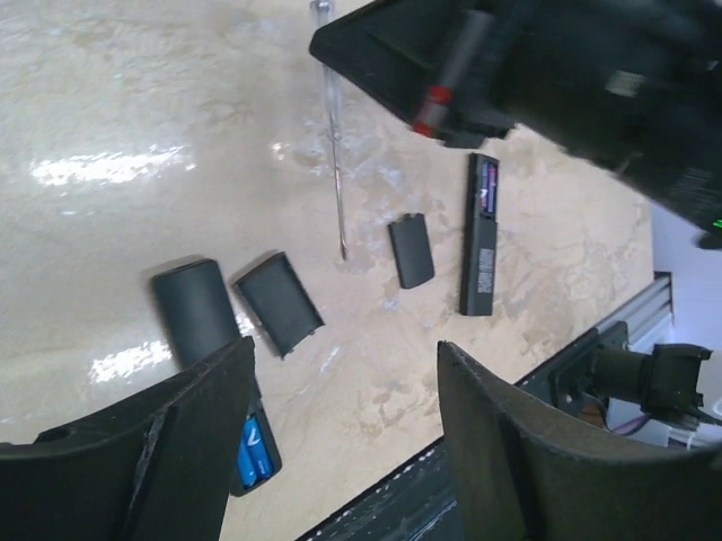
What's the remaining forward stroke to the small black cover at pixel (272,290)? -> 10.1 centimeters
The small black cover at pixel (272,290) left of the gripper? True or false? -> true
